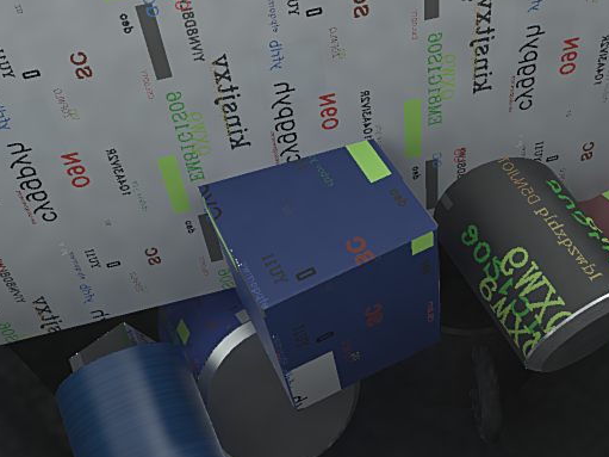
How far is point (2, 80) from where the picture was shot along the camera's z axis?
0.816ft

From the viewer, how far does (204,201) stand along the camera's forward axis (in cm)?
29.4

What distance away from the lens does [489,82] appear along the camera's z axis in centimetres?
29.0

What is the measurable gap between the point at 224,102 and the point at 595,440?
0.293m

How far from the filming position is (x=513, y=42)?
28.0 cm

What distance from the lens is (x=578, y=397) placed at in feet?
1.497

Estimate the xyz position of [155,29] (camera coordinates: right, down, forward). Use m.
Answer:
(-0.044, -0.059, 0.248)

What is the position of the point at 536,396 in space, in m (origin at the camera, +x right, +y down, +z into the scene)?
(0.130, 0.094, 0.460)

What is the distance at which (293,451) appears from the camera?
1.180 ft

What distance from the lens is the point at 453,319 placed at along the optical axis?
49.2cm

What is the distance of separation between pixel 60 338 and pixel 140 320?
46 mm

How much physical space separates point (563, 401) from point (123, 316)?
252 millimetres

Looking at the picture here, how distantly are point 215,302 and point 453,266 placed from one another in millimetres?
177

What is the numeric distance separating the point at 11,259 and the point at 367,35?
149 millimetres

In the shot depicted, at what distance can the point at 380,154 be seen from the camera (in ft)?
0.956

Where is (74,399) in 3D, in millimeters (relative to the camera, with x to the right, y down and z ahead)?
(-86, 64, 311)

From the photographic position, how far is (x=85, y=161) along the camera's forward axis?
0.276m
